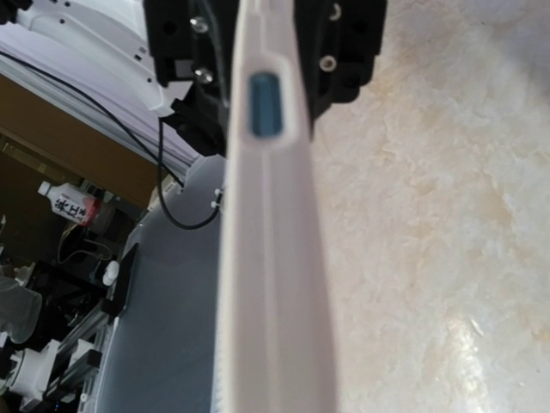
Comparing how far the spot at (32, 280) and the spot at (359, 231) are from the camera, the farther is the spot at (32, 280).
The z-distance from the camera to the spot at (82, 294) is 3360 mm.
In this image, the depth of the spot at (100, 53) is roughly 418 mm.
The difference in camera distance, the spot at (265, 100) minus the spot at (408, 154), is -292 mm.
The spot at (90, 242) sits 3238 mm from the camera.
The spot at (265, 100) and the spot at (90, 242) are 3474 mm apart.
